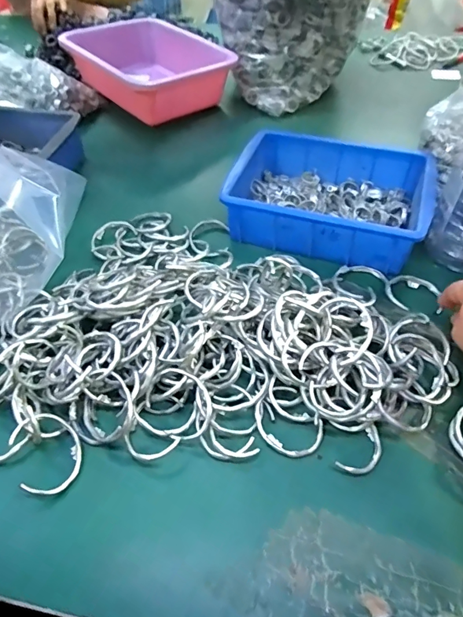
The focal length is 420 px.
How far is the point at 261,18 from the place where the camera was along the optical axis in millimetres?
719

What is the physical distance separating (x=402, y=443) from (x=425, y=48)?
0.884 meters

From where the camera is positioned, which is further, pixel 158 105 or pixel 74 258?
pixel 158 105

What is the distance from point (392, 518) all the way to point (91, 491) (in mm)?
253

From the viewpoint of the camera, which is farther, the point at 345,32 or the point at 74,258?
the point at 345,32

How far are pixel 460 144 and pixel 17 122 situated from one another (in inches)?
26.04

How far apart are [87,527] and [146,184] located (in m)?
0.503

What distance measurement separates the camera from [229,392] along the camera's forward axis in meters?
0.413

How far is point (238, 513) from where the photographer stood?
345 millimetres

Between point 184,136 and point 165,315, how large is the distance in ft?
1.500

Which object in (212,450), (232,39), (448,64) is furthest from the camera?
(448,64)

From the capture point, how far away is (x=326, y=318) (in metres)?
0.421

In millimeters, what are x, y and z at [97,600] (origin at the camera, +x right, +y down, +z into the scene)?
(-99, 216, 313)

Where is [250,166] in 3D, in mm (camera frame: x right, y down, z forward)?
(27, -196, 584)

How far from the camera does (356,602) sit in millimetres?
307

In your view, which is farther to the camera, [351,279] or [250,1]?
[250,1]

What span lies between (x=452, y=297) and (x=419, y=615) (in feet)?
0.852

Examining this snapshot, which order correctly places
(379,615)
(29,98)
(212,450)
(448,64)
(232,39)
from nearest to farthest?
(379,615), (212,450), (29,98), (232,39), (448,64)

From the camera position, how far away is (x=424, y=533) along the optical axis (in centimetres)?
33.3

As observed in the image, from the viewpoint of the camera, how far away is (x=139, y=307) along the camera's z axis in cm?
43.3

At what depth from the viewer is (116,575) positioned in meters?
0.324

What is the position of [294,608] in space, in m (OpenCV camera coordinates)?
(0.045, 0.217, 0.306)

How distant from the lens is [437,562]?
1.050 feet
